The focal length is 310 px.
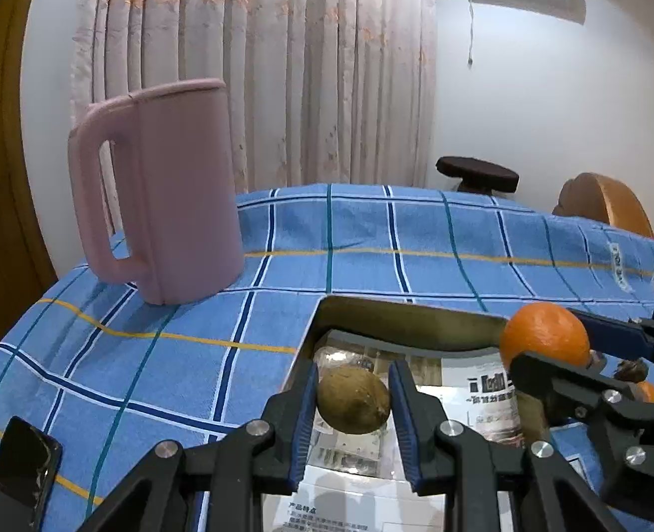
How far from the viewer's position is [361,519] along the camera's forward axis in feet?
0.398

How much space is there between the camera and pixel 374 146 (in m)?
1.750

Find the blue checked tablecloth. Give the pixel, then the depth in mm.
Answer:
(398,246), 369 mm

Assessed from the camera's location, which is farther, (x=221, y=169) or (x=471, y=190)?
(x=471, y=190)

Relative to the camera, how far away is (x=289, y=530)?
0.379ft

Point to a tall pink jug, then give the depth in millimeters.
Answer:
[173, 191], 249 millimeters

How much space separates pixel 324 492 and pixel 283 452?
0.103m

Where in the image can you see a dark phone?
[23,461]

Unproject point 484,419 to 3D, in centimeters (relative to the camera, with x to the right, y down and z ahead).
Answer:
(10.6, 10.3, 16.9)

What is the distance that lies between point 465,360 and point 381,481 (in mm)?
121

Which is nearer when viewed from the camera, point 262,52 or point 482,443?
point 482,443

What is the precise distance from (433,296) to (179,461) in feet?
0.922

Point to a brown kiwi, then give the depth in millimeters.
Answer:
(354, 405), 101 millimeters

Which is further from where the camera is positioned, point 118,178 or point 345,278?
point 345,278

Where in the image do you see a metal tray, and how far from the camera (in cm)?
(398, 314), 22.2 cm

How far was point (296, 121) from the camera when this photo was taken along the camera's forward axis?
1213 mm

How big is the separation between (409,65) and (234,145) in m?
1.528

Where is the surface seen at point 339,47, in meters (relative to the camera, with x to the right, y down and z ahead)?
(0.038, -1.056, 1.209)

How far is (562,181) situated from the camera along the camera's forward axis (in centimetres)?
193.7

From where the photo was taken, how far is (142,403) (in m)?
0.180

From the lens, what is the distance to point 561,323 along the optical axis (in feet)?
0.342

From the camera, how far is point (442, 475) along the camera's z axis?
0.192 feet
